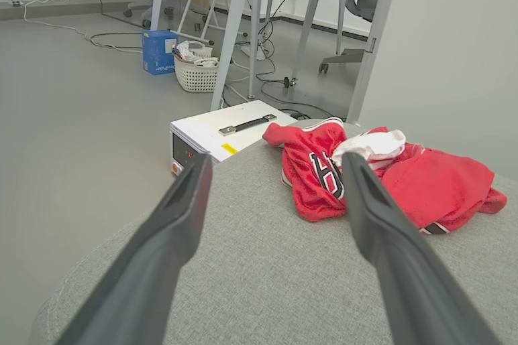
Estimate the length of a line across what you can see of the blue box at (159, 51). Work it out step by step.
Real span ≈ 20.7 cm
Opposite edges: (159, 30), (159, 74)
Span in pixels = 74 − 30 = 44 px
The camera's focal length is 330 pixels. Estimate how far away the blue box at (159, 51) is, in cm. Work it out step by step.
Depth = focal length × real span ÷ span in pixels = 330 × 20.7 ÷ 44 = 155.2 cm
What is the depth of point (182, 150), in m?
0.872
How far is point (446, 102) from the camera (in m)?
0.681
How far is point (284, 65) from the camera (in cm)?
205.7
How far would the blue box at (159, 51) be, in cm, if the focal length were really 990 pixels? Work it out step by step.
Depth = focal length × real span ÷ span in pixels = 990 × 20.7 ÷ 44 = 465.8 cm
